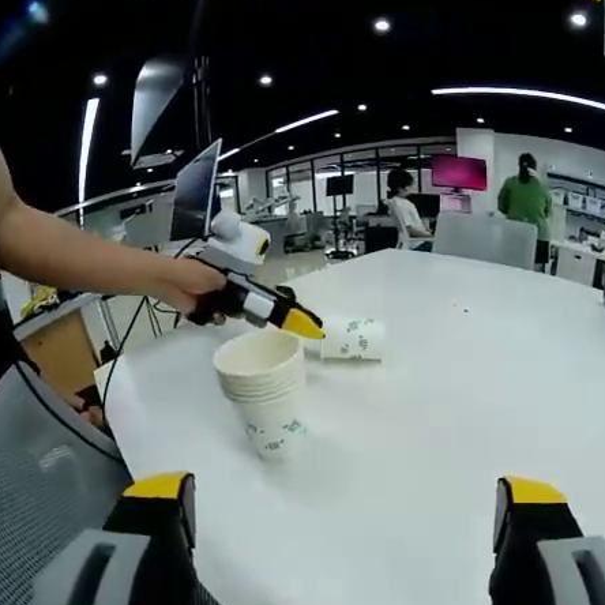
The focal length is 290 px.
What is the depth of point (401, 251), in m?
1.176
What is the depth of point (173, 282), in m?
0.293
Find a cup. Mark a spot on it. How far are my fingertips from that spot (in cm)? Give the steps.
Where the fingertips would meet: at (366, 458), depth ≈ 12.8 cm
Cup: at (250, 354), depth ≈ 24.7 cm
Forward = object depth − fingertip depth = 24.7 − 12.8 = 11.9 cm
Right of the fingertips ≈ -9.4 cm
Down from the fingertips ≈ -4.3 cm
Distance = √(forward² + right² + down²) = √(11.9² + (-9.4)² + (-4.3)²) = 15.8 cm
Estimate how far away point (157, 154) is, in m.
3.273
